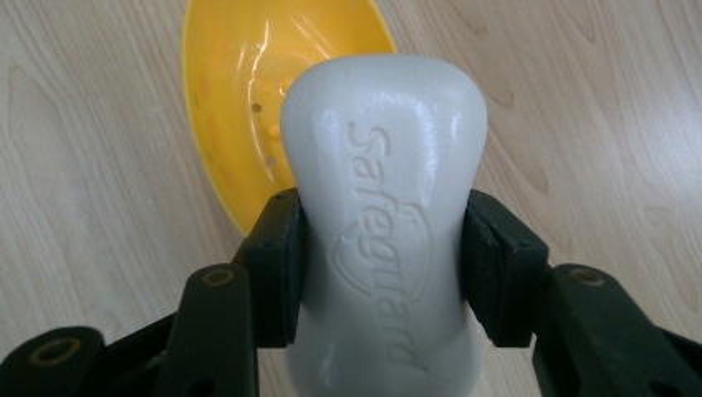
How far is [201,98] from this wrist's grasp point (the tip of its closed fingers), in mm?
77

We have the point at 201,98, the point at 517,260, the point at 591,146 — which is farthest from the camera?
the point at 591,146

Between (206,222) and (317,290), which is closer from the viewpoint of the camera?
(317,290)

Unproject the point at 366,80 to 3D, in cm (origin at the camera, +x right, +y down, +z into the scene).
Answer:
(0.4, -2.4, 7.3)

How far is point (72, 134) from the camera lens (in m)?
0.163

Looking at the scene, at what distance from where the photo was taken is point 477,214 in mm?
84

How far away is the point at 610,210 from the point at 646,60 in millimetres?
89

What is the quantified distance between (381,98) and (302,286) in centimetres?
4.7

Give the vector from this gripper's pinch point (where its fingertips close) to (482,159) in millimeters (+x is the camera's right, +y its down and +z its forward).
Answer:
(60, -29, 74)

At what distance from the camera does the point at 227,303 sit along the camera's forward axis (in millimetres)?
61

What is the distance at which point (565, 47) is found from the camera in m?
0.196

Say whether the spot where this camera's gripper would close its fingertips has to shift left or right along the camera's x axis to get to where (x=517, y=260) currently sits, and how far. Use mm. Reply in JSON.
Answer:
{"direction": "right", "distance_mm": 24}

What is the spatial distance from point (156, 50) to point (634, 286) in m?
0.275

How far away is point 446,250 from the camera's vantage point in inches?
3.13

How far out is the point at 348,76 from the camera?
74 mm

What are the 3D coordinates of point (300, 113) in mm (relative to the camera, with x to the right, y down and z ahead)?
(-10, -18, 75)

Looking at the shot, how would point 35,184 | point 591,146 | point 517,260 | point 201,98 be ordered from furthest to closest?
point 591,146
point 35,184
point 201,98
point 517,260

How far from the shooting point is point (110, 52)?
167mm

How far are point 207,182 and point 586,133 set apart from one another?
200 mm

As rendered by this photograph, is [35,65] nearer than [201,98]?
No

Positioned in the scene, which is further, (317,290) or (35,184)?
(35,184)

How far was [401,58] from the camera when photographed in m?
0.078

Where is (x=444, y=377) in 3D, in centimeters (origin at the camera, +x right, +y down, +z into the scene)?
(2.1, 4.0, 8.0)

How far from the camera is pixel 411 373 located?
0.078 metres

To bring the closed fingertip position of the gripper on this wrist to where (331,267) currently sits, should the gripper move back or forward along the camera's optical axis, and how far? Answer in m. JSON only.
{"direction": "back", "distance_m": 0.034}

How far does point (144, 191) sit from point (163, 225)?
18 mm
